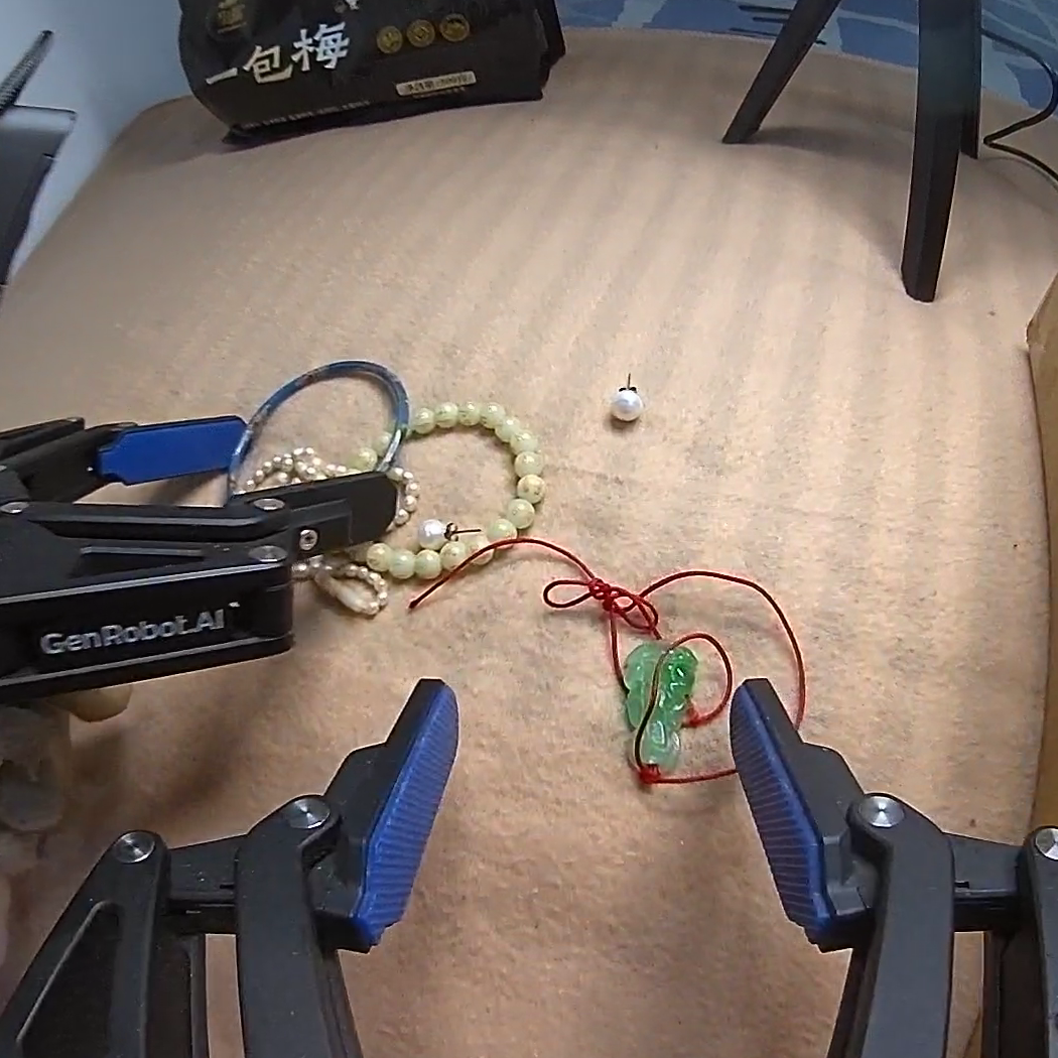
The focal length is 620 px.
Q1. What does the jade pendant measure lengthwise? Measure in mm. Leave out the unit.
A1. 28

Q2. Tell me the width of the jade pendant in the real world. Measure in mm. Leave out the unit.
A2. 14

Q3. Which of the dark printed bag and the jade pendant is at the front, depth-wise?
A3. jade pendant

